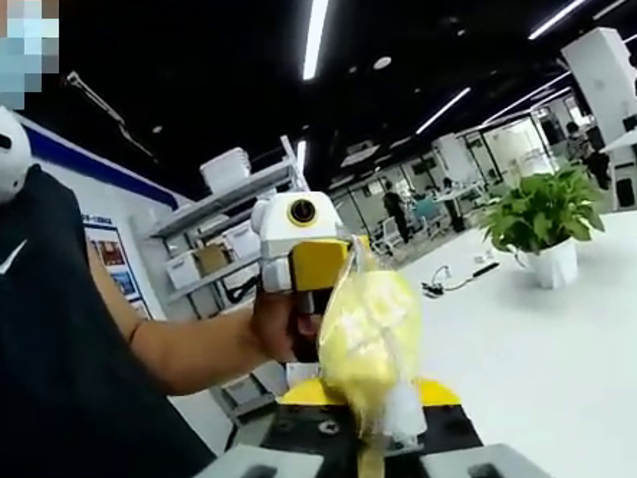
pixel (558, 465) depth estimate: 22 centimeters
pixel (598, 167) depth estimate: 283 centimeters
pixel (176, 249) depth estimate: 306 centimeters
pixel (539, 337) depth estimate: 51 centimeters
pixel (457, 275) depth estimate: 119 centimeters
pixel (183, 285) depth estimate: 229 centimeters
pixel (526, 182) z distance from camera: 61 centimeters
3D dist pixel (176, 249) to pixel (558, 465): 341 centimeters
